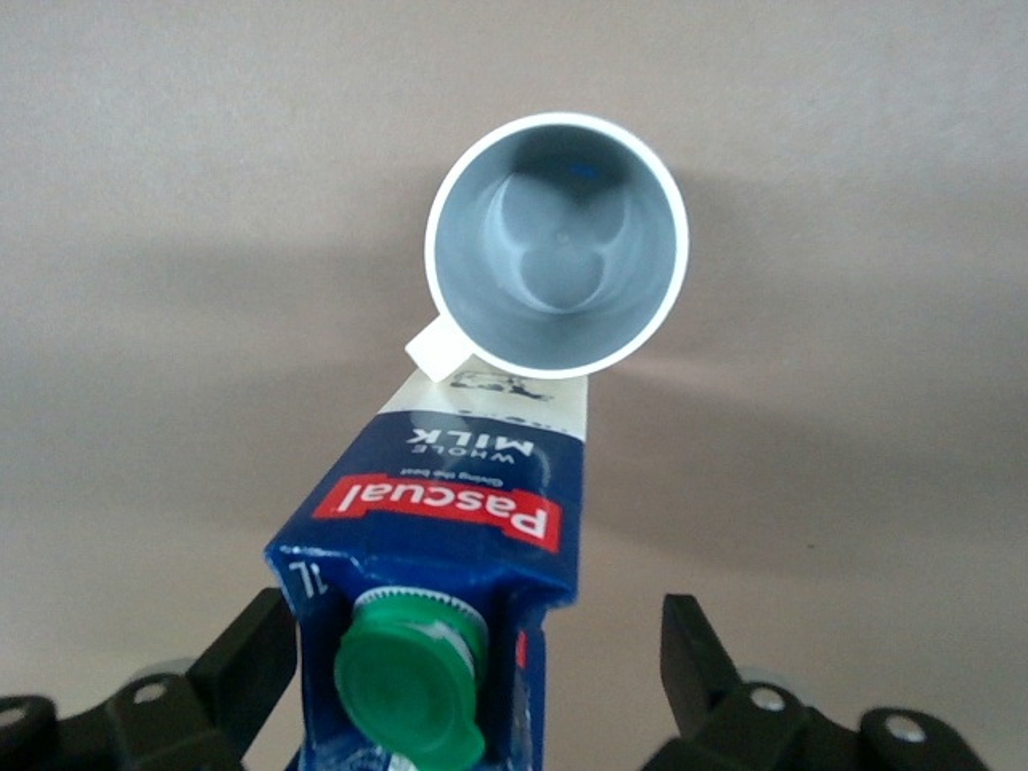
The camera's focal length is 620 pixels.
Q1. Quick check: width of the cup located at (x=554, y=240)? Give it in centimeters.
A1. 8.0 cm.

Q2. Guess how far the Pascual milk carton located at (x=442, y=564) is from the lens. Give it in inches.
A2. 4.8 in.

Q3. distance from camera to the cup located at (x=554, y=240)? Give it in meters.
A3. 0.277 m.

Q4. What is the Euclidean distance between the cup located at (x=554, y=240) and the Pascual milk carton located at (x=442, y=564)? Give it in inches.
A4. 7.4 in.

